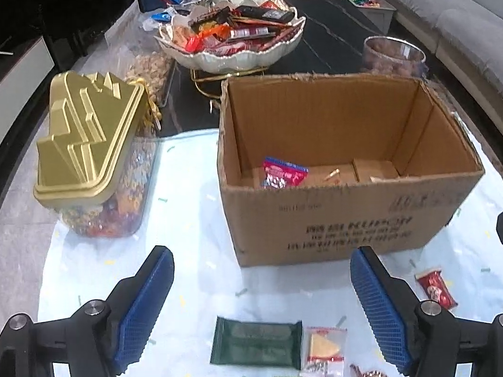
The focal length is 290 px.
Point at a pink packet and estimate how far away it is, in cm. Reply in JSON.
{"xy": [282, 172], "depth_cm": 34.7}
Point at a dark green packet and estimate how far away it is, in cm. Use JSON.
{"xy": [256, 342], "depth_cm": 25.7}
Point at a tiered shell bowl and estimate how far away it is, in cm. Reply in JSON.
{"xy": [233, 43], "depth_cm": 45.8}
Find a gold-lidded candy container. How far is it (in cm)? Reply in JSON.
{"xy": [89, 132], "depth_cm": 29.1}
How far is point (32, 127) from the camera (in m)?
1.16
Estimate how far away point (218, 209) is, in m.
0.37
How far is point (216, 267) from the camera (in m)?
0.32
